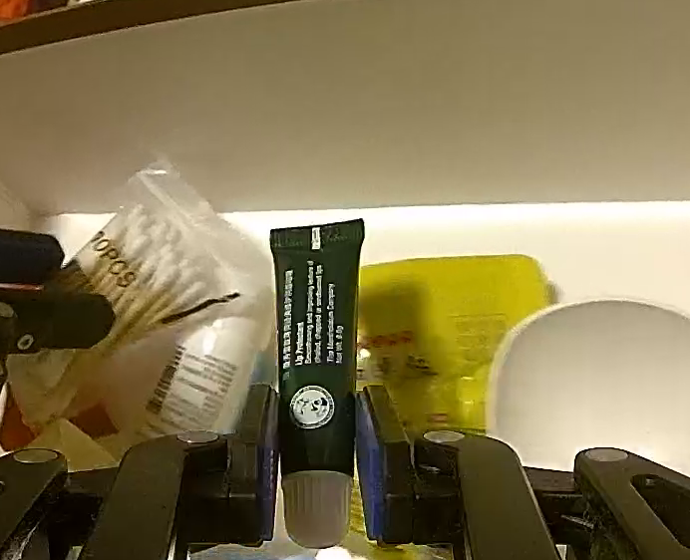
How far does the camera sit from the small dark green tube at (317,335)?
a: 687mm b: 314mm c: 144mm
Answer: c
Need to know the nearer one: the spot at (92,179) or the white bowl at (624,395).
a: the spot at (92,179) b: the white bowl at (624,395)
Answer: b
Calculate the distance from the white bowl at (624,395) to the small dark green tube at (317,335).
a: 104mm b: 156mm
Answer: a
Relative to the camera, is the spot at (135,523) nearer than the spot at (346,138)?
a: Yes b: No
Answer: a
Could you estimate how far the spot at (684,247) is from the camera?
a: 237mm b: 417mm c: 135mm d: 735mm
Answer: a
